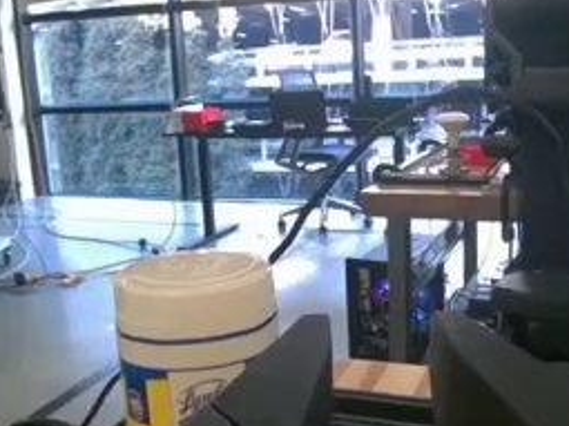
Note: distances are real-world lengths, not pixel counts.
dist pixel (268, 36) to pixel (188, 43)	0.61 metres.
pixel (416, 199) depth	1.91 metres.
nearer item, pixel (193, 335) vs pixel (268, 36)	Pixel (193, 335).
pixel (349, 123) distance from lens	4.22 metres.
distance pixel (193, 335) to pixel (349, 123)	3.84 metres.
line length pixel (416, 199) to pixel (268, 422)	1.88 metres.
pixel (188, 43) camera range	5.26 metres.
